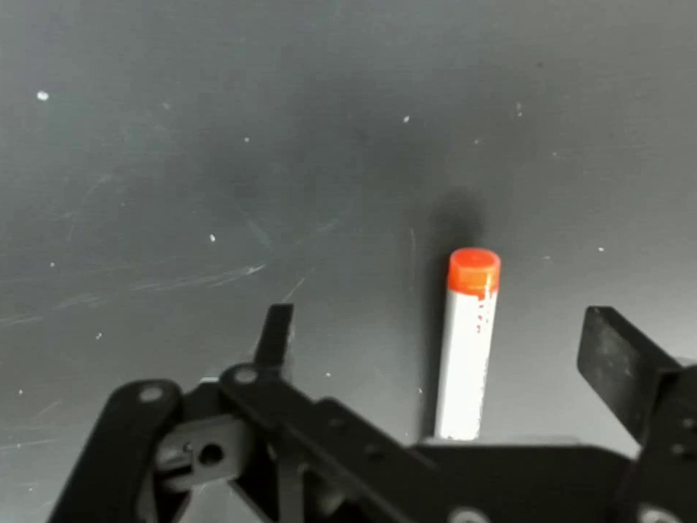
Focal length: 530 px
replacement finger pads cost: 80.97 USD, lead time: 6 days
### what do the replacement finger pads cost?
The replacement finger pads cost 80.97 USD.

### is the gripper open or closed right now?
Open, fingers spread apart

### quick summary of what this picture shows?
A wrist-camera view of an open black gripper over a dark, scratched and speckled surface, with a white cylindrical object with an orange end, likely a marker or glue stick, lying between its fingers.

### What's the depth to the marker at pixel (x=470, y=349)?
It's about 18.2 centimeters away.

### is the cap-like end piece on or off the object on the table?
The orange end piece is on.

